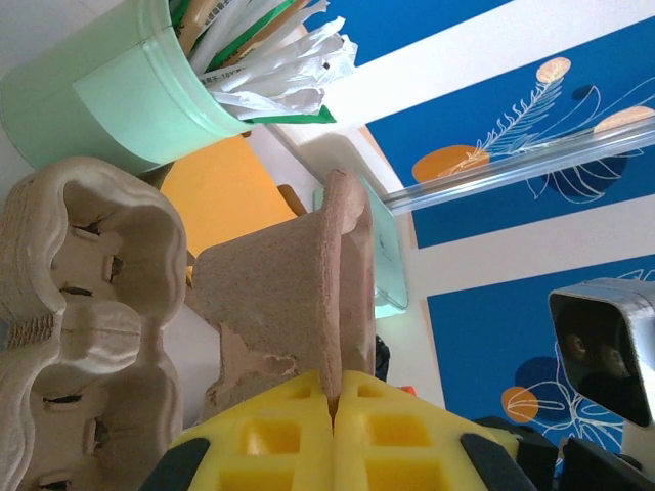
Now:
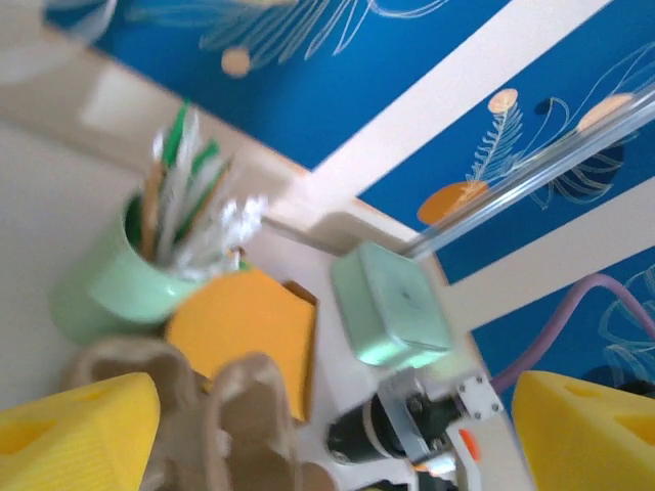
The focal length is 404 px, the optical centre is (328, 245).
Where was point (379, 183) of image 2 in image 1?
[393, 116]
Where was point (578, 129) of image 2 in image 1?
[595, 129]
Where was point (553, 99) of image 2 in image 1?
[593, 88]
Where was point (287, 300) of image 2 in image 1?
[279, 204]
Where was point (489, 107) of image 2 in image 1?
[538, 72]
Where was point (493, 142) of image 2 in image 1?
[520, 114]
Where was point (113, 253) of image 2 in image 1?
[142, 34]
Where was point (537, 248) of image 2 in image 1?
[517, 234]
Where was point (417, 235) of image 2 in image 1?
[400, 189]
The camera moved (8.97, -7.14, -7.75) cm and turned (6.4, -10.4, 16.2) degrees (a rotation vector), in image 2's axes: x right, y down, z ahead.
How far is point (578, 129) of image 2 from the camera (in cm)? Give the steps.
Match in image 1: (595, 129)
Lens distortion: small
Without the rotation = (595, 129) rotated by (-6.4, 10.4, -16.2) degrees = (657, 76)
Disparity in x = 657 - 578 = 79 px
Pixels from centre = 657 - 328 = 329 px
Depth = (focal length · move right - pixels from centre · move ahead) / disparity = (404 · 8.97 - 329 · (-7.75)) / 79 = (3623.88 - (-2549.75)) / 79 = 6173.63 / 79 = 78.1 cm
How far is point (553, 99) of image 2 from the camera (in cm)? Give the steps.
Match in image 1: (593, 88)
Lens distortion: small
Without the rotation = (593, 88) rotated by (-6.4, 10.4, -16.2) degrees = (638, 37)
Disparity in x = 638 - 553 = 85 px
Pixels from centre = 638 - 328 = 310 px
Depth = (focal length · move right - pixels from centre · move ahead) / disparity = (404 · 8.97 - 310 · (-7.75)) / 85 = (3623.88 - (-2402.5)) / 85 = 6026.38 / 85 = 70.9 cm
